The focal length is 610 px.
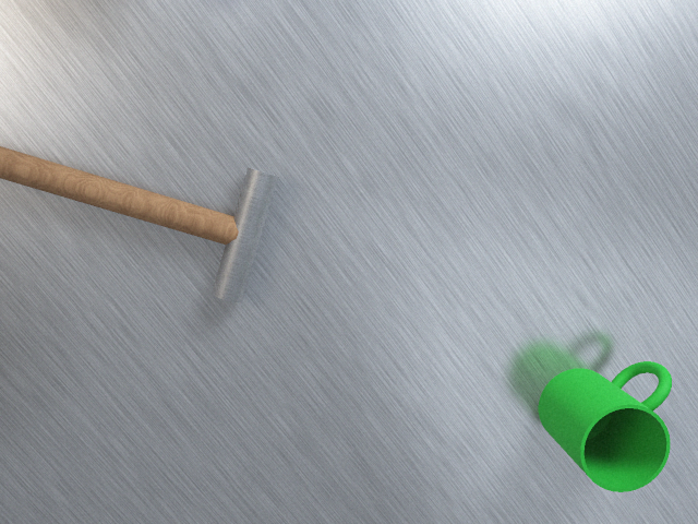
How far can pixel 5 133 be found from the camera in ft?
1.642

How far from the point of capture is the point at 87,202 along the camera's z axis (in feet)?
1.618

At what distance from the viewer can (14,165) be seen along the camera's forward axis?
0.480 meters

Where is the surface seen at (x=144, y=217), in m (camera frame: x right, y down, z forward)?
(-0.166, -0.036, 0.496)

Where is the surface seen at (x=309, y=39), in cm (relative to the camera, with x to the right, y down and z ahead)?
(-3.3, -18.4, 50.5)

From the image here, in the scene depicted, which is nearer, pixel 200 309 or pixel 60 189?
pixel 60 189

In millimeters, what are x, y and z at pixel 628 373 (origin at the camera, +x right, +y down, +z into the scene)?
(247, 99, 538)

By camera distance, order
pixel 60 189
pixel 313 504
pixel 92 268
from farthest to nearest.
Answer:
pixel 313 504, pixel 92 268, pixel 60 189

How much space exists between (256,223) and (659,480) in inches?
17.84

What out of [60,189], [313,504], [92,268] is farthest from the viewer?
[313,504]

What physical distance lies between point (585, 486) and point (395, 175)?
34.7 centimetres

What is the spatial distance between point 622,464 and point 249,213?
0.378 m

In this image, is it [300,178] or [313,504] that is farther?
[313,504]

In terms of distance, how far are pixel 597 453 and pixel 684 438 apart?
105 mm

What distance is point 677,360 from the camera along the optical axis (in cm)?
56.8

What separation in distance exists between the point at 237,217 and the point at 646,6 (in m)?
0.390

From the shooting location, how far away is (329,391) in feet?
1.806

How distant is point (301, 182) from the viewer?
1.712 feet

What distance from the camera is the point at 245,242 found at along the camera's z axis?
50.0 centimetres

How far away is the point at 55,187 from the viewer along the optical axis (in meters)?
0.486

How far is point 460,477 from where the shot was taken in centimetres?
57.1

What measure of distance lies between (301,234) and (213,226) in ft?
0.251
